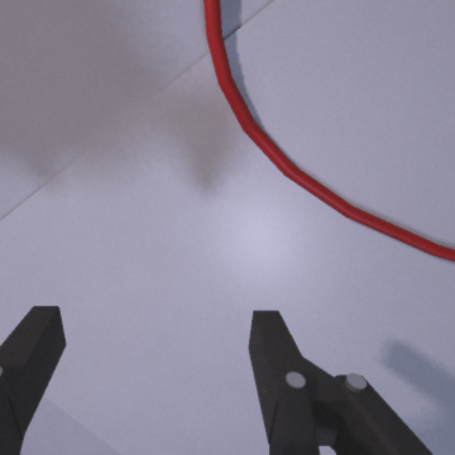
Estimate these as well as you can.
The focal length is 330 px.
I need the approach-axis distance from the fingertips to the surface at (224, 6). Answer: Approx. 6.8 cm.
How far above or below the gripper's pointing line does the surface at (263, 124) sit in the in-hand camera? Answer: 5.8 cm up.
up or down, end-effector frame, gripper line to the surface at (224, 6), how far Answer: 10.3 cm up.
For alignment with the surface at (263, 124), what lateral step should the arm take? Answer: 4.4 cm right.
Give me the depth of the surface at (263, 124). Answer: Approx. 14.8 cm.
